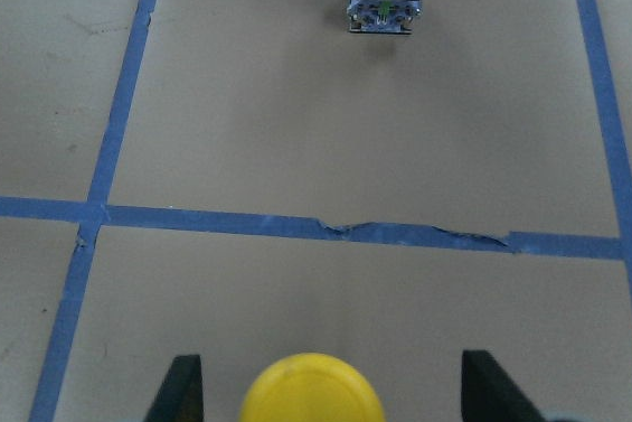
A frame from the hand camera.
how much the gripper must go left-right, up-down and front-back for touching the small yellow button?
Left 0.6cm; down 1.3cm; forward 0.8cm.
